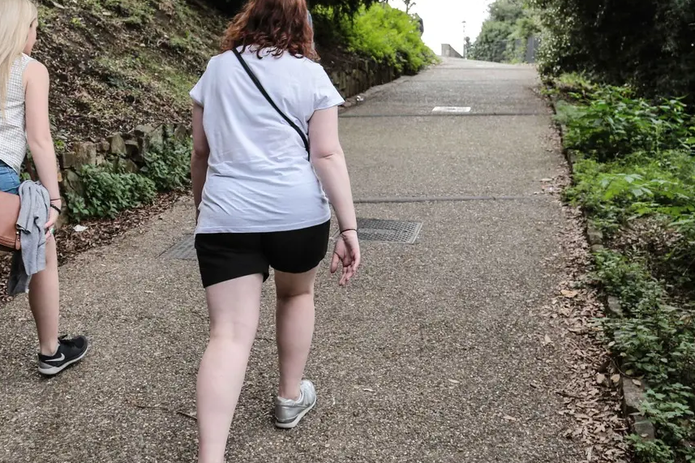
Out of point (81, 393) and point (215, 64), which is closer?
point (215, 64)

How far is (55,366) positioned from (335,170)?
6.75 feet

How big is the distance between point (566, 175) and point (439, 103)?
234 inches

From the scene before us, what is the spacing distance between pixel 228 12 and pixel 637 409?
34.6 ft

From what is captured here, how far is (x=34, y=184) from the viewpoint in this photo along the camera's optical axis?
328cm

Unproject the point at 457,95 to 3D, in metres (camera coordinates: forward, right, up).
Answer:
(15.12, 2.15, 2.68)

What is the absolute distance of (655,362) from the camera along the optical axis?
403cm

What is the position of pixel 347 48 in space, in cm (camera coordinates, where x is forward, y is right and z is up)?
(1556, -1, 377)

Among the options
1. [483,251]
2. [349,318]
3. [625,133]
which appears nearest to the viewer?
[349,318]

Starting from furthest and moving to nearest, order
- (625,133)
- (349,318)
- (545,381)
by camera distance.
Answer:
(625,133)
(349,318)
(545,381)

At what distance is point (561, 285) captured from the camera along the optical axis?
526 centimetres

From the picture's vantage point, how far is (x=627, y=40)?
12804 millimetres

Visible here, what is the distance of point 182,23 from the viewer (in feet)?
35.5

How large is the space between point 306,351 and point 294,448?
429mm

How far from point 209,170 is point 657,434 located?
2214mm

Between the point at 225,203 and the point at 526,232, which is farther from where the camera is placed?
the point at 526,232

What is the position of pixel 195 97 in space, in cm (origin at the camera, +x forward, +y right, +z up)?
(287, -58, 51)

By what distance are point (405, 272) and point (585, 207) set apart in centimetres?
210

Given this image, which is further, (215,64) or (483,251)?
(483,251)

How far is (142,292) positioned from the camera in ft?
16.9

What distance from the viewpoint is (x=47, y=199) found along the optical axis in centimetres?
331

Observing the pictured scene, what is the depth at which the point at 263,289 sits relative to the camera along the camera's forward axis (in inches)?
207

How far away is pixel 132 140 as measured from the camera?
7294mm
